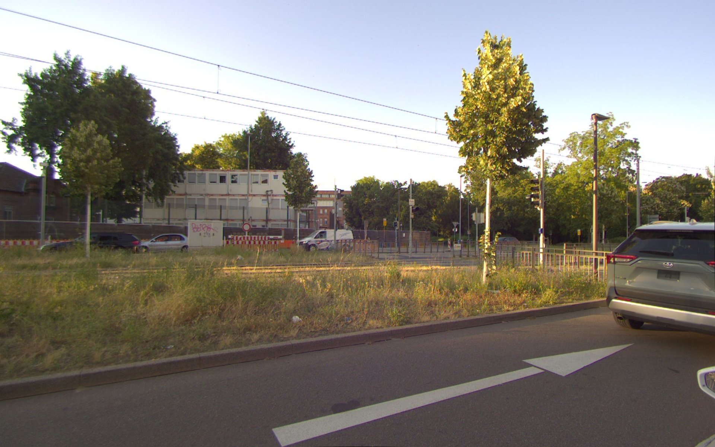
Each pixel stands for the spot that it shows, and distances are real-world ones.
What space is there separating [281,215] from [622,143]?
5812 cm

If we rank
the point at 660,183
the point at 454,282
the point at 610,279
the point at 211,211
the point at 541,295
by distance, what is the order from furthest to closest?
the point at 660,183, the point at 211,211, the point at 454,282, the point at 541,295, the point at 610,279

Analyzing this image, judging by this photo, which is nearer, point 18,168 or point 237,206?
point 237,206

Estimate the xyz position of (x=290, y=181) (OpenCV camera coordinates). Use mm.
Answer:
(-3962, -2433, 20729)

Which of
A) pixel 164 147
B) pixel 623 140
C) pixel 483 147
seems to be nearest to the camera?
pixel 483 147

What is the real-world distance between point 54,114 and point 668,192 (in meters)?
84.3

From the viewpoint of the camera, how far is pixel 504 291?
7651mm

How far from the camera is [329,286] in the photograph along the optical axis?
776cm

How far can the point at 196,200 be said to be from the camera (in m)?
42.8

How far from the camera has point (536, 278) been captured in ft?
28.2

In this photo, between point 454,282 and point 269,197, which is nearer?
point 454,282

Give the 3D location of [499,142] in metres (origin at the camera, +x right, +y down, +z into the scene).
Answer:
(3.30, -1.91, 8.71)

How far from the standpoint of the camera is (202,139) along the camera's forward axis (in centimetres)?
6441

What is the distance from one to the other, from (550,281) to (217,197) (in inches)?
1593

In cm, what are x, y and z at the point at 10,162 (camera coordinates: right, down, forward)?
(-4949, -866, 5189)

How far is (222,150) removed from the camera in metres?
68.5

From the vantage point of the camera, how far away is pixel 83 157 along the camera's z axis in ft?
53.0

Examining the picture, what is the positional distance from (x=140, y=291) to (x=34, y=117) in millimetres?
36148

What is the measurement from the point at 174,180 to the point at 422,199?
1243 inches

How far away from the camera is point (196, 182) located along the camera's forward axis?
42.7 m

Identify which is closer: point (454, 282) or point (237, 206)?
point (454, 282)

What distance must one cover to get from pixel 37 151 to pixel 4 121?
3.31 metres

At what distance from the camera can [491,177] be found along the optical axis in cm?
973
